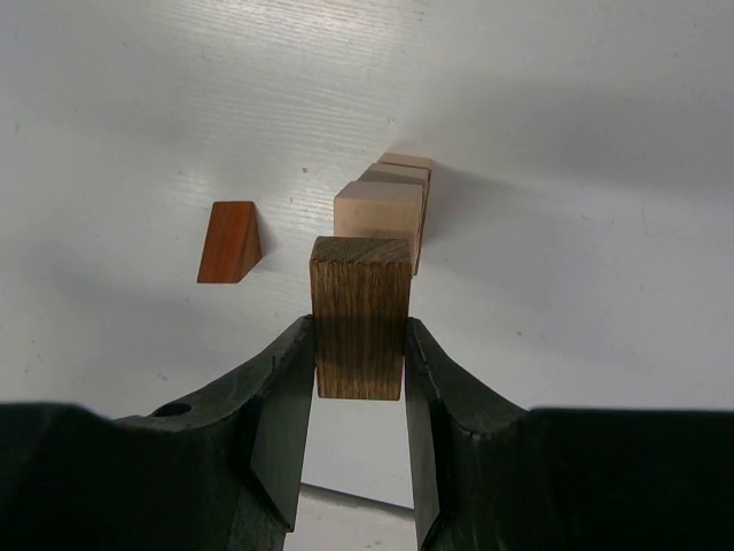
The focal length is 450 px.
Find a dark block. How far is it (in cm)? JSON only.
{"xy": [361, 287], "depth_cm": 13.8}
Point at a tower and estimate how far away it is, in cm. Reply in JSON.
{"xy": [380, 210], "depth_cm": 15.7}
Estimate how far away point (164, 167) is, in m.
0.304
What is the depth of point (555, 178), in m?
0.273
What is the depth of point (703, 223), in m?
0.271
